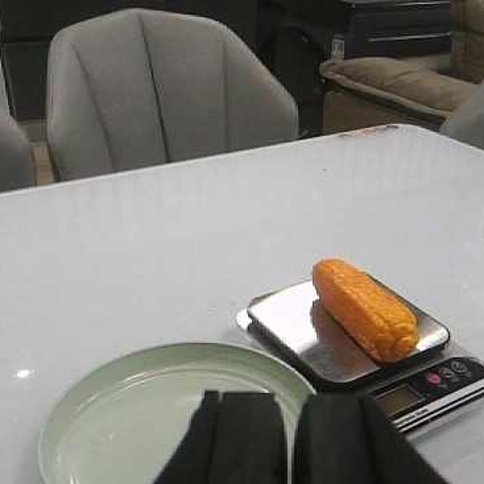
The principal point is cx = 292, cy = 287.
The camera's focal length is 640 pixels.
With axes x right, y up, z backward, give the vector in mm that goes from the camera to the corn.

(64, -23, -499)

